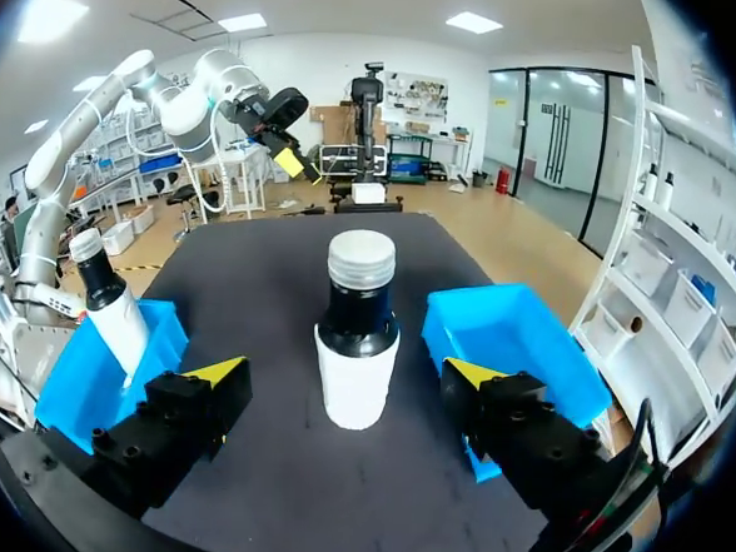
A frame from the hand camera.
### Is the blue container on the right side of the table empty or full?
It's empty.

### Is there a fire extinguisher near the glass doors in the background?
Yes, there is.

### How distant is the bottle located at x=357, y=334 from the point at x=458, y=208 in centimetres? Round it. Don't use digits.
three hundred twenty-six centimetres

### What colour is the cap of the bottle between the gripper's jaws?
The cap is white.

